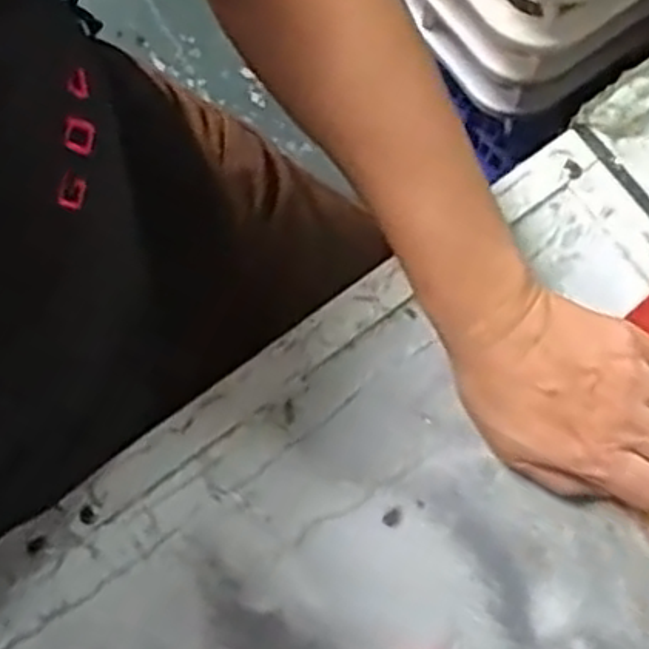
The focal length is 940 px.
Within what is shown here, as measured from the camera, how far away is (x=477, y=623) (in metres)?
0.491

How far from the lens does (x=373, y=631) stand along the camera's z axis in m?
0.492

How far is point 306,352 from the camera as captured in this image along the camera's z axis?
1.713ft

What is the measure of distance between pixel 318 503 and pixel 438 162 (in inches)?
7.72

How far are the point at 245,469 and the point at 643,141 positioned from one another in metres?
0.297

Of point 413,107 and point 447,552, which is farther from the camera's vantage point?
point 447,552

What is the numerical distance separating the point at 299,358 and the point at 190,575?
127 mm

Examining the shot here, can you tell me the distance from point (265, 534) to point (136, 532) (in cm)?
6.8

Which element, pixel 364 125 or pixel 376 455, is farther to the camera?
pixel 376 455

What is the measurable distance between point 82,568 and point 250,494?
94mm

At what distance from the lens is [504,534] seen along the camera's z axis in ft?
1.642

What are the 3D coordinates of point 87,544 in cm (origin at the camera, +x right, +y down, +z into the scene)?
(-12.3, 11.4, 50.8)

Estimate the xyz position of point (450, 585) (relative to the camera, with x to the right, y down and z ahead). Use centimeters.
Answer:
(6.7, 13.6, 49.7)

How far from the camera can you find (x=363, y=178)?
0.438 meters

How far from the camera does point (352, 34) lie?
39.4cm

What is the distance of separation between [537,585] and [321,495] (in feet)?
0.401

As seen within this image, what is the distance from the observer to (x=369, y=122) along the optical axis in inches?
16.36

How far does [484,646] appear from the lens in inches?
19.20

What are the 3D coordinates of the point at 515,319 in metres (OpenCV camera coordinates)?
(0.094, -0.003, 0.454)

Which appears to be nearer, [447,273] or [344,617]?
[447,273]

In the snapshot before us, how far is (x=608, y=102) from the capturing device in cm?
54.2
